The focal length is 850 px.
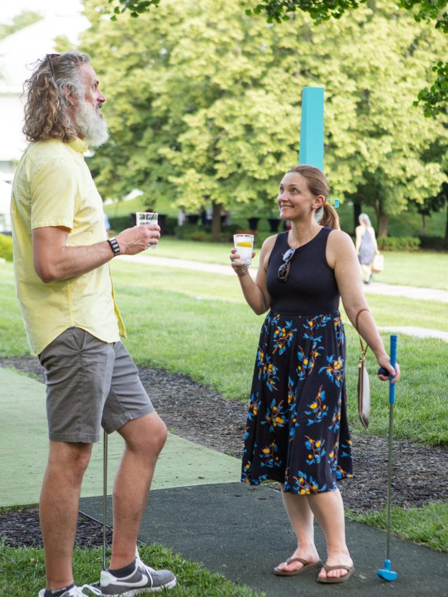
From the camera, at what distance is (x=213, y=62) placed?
3728cm

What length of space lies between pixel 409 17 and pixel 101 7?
1530 cm

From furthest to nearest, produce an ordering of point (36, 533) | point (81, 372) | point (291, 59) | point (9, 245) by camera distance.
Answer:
point (291, 59) → point (9, 245) → point (36, 533) → point (81, 372)

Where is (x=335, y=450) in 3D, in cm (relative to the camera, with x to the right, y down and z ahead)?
(50, 68, 382)

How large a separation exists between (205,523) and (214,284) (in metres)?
16.2

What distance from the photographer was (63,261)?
3.13 m

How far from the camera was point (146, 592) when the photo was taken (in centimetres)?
352

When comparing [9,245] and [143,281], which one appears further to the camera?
[9,245]

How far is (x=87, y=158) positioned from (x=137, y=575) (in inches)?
1663

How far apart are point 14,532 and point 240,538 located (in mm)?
1198

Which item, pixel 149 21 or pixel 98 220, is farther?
pixel 149 21

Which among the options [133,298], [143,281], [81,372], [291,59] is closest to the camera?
[81,372]

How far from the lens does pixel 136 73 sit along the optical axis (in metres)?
40.5

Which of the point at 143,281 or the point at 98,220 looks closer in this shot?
the point at 98,220

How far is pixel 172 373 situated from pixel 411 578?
5.73 meters

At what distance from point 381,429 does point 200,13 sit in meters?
34.7

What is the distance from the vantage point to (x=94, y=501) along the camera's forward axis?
5051mm

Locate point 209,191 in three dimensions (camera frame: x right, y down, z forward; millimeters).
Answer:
(-673, -4841, 38562)

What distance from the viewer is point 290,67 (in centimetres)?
3719

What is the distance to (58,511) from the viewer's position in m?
3.24

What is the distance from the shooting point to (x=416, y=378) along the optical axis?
852cm

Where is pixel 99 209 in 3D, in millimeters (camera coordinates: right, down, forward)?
(-487, -348, 3336)

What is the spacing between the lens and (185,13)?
126 ft
